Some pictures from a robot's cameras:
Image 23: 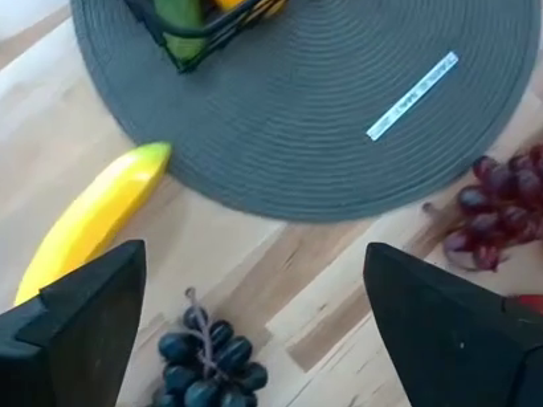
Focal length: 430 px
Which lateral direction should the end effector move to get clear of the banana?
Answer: right
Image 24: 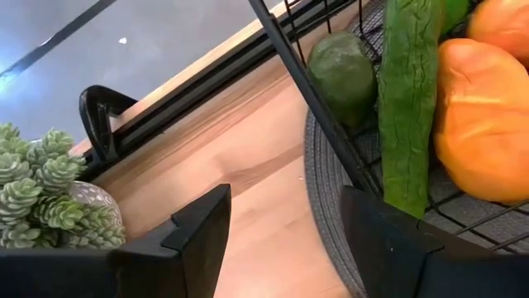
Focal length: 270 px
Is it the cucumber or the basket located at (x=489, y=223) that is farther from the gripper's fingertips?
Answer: the basket
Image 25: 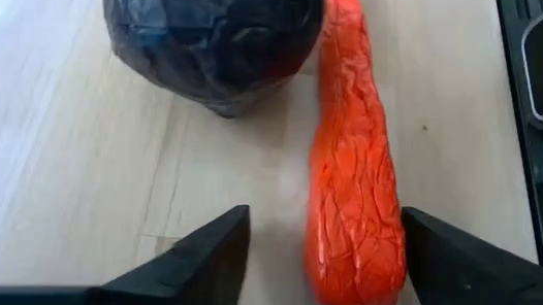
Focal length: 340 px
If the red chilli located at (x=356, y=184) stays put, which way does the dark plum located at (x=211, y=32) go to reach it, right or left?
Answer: right
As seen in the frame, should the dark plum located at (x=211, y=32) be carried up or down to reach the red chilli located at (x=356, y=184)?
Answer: down
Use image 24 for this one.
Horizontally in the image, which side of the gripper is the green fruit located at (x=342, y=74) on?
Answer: right
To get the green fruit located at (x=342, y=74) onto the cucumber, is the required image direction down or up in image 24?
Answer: up
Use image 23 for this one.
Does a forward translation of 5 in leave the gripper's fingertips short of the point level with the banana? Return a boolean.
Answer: true
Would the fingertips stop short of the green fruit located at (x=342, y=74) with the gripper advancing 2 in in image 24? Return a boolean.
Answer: true
